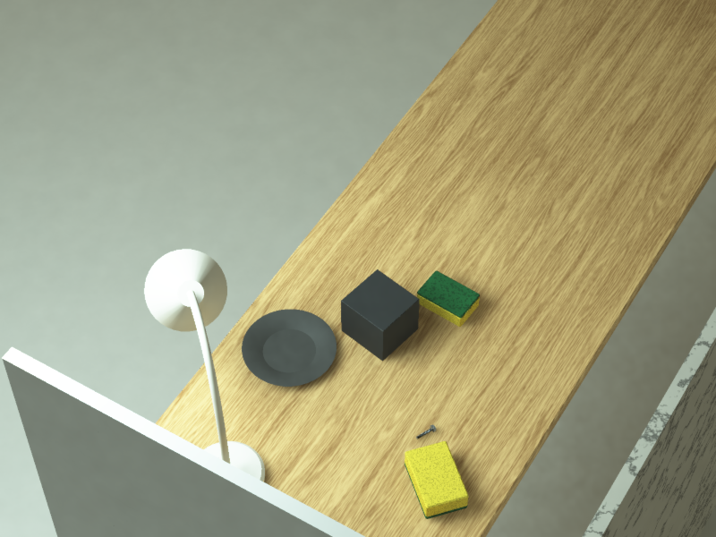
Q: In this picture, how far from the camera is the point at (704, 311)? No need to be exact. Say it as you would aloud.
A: twelve feet
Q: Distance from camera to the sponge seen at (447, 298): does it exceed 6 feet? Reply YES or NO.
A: YES
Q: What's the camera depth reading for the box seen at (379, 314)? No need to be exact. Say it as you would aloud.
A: eight feet
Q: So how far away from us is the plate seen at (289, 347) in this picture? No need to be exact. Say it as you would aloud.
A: nine feet
